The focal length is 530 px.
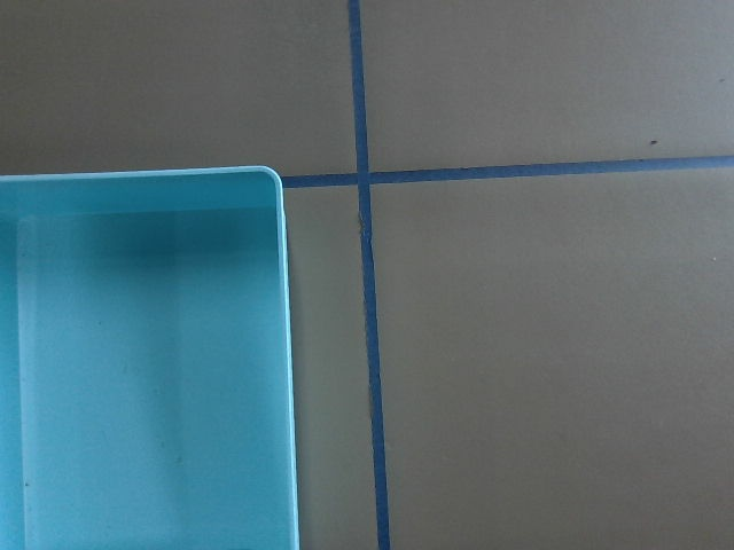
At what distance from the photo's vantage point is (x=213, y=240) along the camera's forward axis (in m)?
0.455

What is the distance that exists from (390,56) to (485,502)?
400mm

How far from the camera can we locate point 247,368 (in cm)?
45.1

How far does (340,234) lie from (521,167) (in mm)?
172

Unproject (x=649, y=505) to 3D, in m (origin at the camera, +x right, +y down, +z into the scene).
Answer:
(0.247, 0.205, 0.464)

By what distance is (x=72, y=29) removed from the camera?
0.459 meters

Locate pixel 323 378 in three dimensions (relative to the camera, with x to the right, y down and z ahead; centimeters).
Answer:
(-3.8, 9.1, 45.7)

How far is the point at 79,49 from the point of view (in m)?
0.459

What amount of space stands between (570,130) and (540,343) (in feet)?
0.632

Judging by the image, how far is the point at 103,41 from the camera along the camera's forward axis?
460mm

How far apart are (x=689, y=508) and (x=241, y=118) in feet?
1.715

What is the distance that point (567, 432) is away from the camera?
0.464 meters

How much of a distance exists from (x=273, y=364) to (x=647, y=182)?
369 millimetres

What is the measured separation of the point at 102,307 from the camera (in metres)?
0.447

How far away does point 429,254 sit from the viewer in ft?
1.527

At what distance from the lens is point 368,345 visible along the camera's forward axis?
1.510 feet

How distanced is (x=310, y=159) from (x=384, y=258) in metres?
0.108

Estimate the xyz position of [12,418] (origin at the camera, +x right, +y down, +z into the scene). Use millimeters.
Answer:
(-290, 119, 430)
